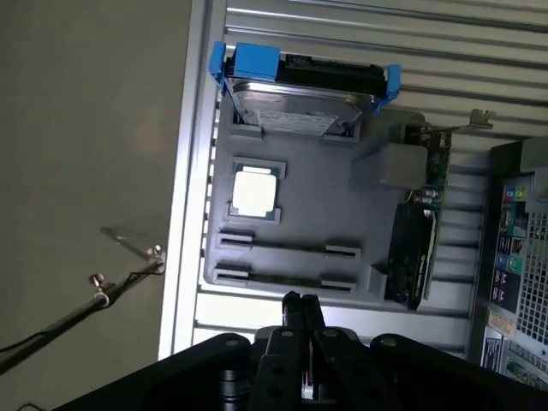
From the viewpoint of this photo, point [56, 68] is 48.0 in away.
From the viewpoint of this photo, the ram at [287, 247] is 14.0 in away.
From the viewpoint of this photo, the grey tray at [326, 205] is 14.0 in away.
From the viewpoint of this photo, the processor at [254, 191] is 13.5 in away.
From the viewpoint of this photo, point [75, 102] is 48.1 in away.
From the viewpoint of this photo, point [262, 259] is 14.0 in away.
